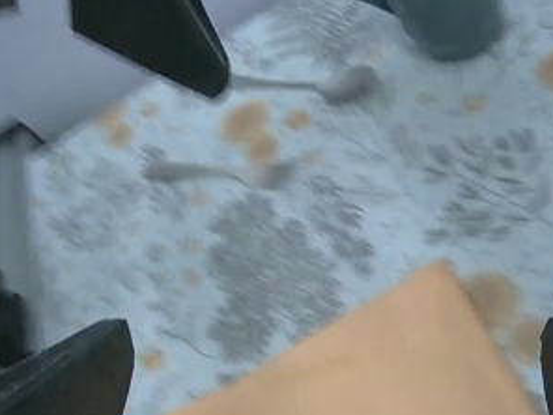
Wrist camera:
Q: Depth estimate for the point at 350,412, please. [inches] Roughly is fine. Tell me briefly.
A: In this image, the depth of the point at 350,412 is roughly 18 in.
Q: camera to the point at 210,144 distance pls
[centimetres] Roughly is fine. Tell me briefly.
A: Relative to the camera, the point at 210,144 sits at a depth of 65 cm.
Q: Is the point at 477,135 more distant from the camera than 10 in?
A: Yes.
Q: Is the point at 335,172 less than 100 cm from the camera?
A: Yes.
